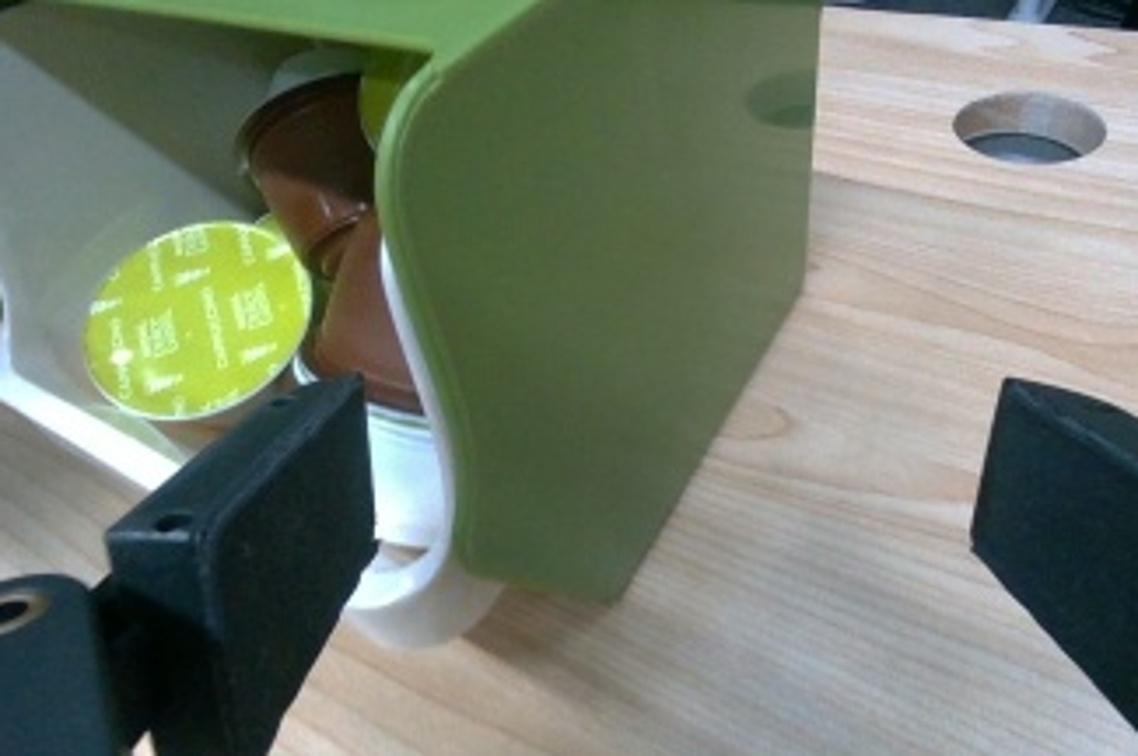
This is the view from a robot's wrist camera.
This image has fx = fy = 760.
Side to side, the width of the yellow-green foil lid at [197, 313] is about 0.050 meters.
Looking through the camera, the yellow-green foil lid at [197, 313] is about 0.174 meters away.
